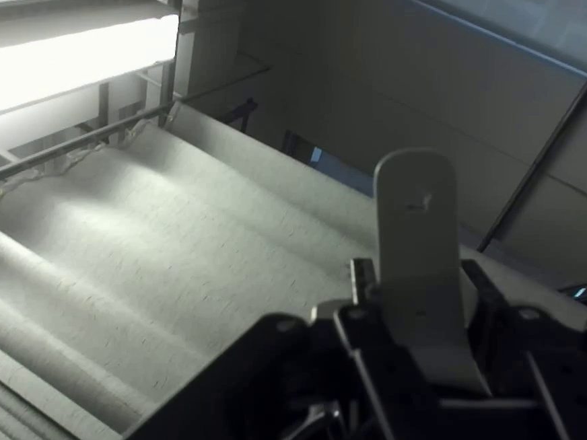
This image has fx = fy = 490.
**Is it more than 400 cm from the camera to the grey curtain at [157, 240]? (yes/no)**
No

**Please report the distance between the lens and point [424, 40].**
The depth is 322 cm.

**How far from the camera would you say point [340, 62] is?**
Close to 368 cm.

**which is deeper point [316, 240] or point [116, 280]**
That would be point [316, 240].

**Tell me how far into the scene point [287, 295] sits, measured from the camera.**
Point [287, 295] sits about 182 cm away.

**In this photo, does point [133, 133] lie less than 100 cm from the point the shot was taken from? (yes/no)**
No

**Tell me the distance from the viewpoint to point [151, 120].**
Estimated at 278 cm.

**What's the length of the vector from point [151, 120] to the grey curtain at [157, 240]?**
It comes to 104 cm.

